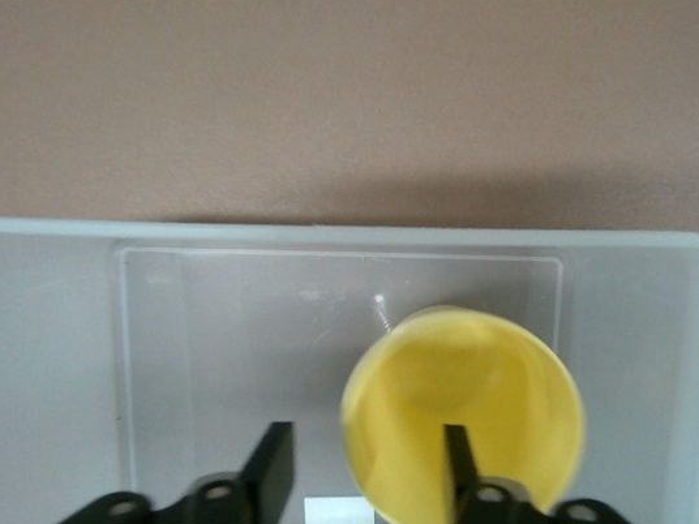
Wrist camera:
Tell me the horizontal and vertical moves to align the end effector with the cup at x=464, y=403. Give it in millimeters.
right: 39 mm and up: 1 mm
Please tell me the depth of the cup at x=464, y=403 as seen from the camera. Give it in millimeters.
approx. 225 mm
